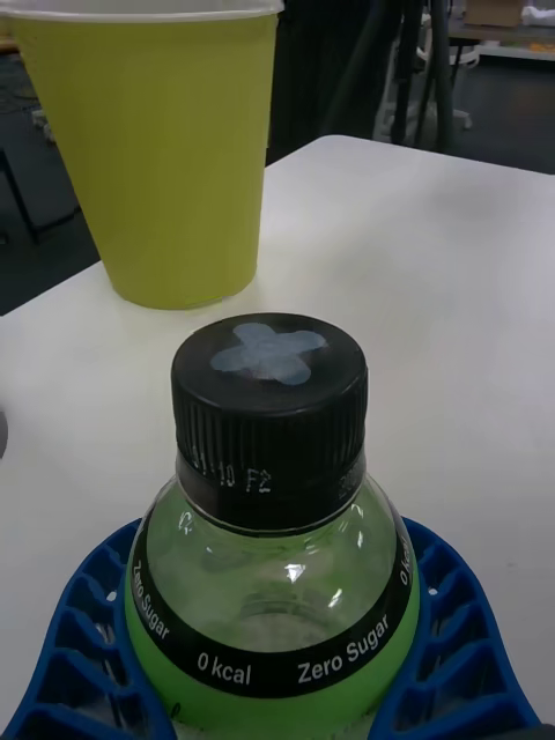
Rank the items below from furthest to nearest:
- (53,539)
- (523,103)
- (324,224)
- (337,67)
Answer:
(523,103)
(337,67)
(324,224)
(53,539)

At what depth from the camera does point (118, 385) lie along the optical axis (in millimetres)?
366

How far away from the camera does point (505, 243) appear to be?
544 millimetres

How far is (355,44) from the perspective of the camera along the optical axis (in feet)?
4.511

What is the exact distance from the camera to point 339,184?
26.65 inches

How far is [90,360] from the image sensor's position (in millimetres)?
388

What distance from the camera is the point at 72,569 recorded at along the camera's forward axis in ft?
0.843

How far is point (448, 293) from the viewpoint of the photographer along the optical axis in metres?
0.465

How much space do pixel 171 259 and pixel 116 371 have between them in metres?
0.109

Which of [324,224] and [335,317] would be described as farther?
[324,224]

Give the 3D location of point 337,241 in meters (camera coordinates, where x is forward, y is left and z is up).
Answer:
(0.544, -0.073, 0.157)

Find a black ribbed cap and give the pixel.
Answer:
[269, 399]

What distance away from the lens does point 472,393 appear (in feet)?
1.182

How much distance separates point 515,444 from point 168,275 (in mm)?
315

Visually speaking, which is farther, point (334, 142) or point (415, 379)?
point (334, 142)

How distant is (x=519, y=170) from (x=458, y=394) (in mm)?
565

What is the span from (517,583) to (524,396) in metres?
0.158

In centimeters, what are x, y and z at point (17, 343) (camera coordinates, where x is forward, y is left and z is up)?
(40.2, 23.0, 2.5)
